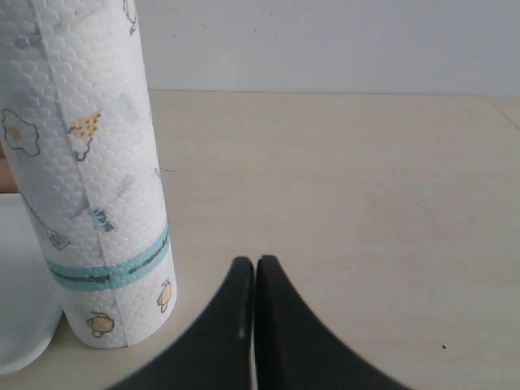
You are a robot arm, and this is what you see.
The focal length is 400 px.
Input: The paper towel roll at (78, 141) closer than 7 cm to the fingertips? Answer yes or no.
Output: no
